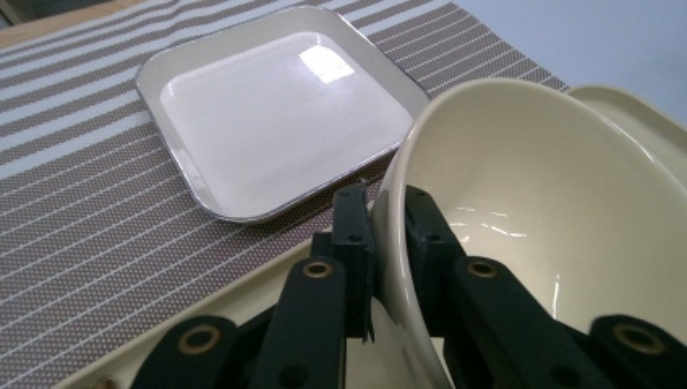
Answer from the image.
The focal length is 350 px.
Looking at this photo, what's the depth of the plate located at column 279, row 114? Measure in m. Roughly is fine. Looks like 0.23 m.
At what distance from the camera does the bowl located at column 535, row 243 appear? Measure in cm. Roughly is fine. I'd estimate 14 cm.
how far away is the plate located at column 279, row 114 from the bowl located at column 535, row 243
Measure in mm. Around 165 mm.
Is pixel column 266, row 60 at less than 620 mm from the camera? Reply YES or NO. YES
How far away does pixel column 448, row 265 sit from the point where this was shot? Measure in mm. I'd estimate 72 mm.
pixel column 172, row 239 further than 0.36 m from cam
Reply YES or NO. NO
